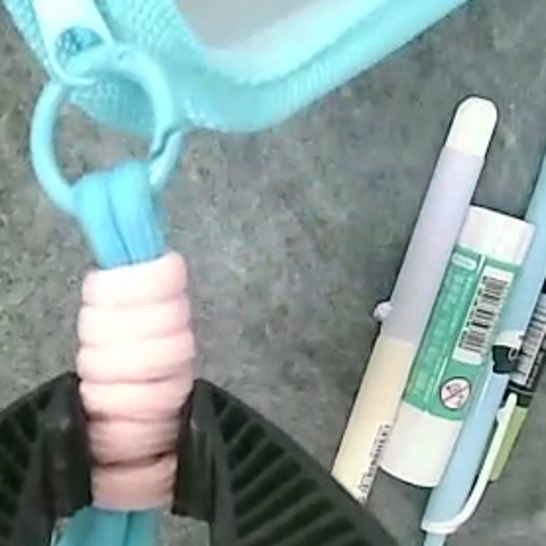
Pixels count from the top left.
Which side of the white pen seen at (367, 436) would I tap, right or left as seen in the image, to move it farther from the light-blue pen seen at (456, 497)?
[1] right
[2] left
1
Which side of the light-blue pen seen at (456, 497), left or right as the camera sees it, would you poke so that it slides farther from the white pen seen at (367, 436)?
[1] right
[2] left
2
